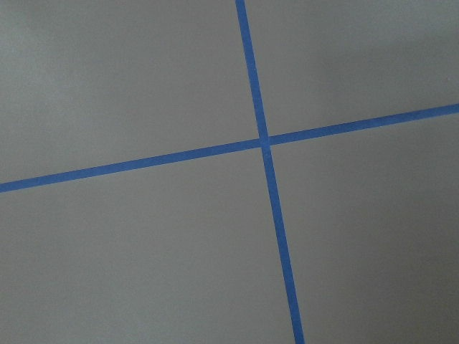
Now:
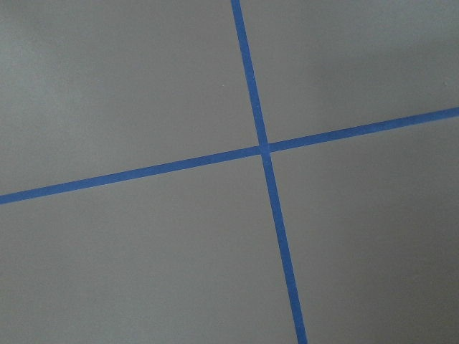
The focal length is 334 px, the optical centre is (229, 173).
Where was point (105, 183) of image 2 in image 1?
[104, 174]
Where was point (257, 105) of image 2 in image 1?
[258, 98]
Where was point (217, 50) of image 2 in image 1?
[219, 41]
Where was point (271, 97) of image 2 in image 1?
[272, 90]
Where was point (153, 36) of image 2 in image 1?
[155, 25]
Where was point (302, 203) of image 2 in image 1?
[301, 197]
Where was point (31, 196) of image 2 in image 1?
[29, 185]
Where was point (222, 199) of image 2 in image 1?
[221, 192]
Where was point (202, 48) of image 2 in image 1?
[204, 38]
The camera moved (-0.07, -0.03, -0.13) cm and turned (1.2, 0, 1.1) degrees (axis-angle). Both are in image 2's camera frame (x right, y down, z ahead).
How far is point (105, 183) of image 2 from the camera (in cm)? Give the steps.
Same point in image 1: (104, 174)
Lens distortion: small
With the camera's turn undone = (104, 174) rotated by (-1.2, 0, -1.1) degrees = (104, 183)
Parallax in x = 104 - 105 = -1 px, too small to triangulate
Estimated depth ≈ 37.1 cm
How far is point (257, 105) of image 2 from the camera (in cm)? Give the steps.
Same point in image 1: (258, 98)
Lens distortion: small
With the camera's turn undone = (258, 98) rotated by (-1.2, 0, -1.1) degrees = (256, 105)
Parallax in x = 256 - 257 = -1 px, too small to triangulate
Estimated depth ≈ 36.8 cm
